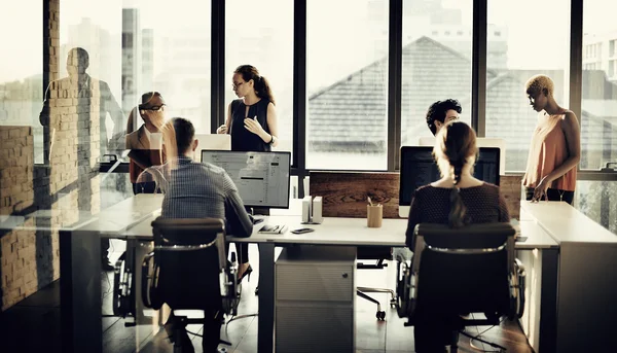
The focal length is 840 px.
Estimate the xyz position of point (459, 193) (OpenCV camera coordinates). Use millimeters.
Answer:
(686, 80, 3842)

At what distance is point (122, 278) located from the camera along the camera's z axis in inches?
160

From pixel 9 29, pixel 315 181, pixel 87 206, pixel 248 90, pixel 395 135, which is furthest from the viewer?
pixel 395 135

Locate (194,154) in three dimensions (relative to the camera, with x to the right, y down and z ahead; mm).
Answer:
(-597, -113, 4434)

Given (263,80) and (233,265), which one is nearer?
(233,265)

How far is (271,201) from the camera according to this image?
193 inches

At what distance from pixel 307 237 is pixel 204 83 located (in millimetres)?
3465

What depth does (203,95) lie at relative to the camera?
760cm

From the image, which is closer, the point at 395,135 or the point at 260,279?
the point at 260,279

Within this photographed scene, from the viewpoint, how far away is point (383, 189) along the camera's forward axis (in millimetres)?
4977

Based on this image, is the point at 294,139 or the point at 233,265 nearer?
the point at 233,265

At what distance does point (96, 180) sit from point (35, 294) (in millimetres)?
586

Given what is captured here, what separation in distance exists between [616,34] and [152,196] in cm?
458

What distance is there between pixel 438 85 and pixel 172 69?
2356 mm

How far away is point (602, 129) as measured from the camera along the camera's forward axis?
7191 mm

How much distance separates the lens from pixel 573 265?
14.0 ft

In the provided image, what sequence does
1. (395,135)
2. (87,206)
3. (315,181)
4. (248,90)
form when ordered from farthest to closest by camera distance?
(395,135) > (248,90) > (315,181) > (87,206)

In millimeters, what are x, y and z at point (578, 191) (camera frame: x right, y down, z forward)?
(2320, 133, 7254)

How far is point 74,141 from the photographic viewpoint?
351 centimetres

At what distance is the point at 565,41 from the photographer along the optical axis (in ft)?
23.9

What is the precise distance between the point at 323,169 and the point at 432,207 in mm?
3830

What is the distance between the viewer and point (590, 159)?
7219 millimetres

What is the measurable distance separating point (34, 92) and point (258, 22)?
4413 mm
